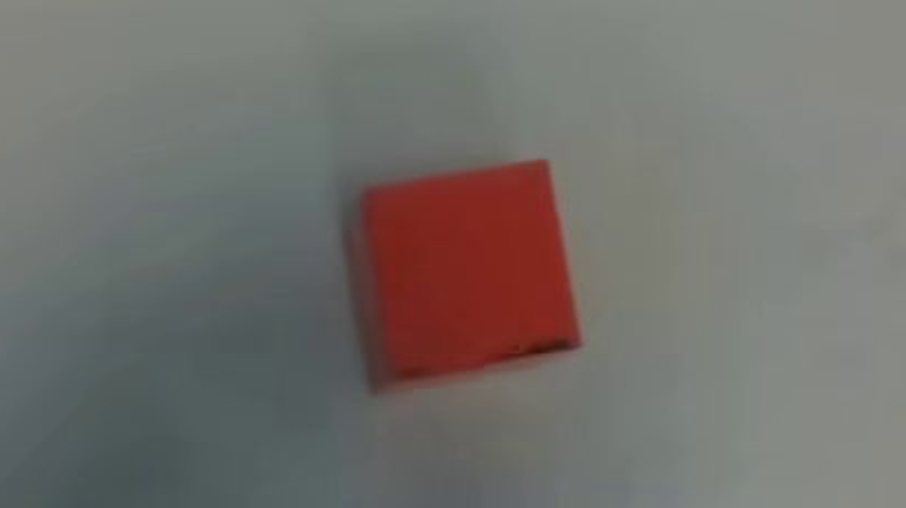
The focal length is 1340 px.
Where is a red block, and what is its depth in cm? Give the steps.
Location: (462, 272)
Opposite edges: (440, 176), (477, 369)
Span in the image = √((477 − 440)² + (369 − 176)²) = 197 px
Actual span ≈ 4.3 cm
Depth = focal length × actual span ÷ span in the image = 1340 × 4.3 ÷ 197 = 29.2 cm
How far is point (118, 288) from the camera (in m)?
0.322
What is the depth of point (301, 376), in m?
0.323
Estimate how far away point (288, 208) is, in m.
0.330
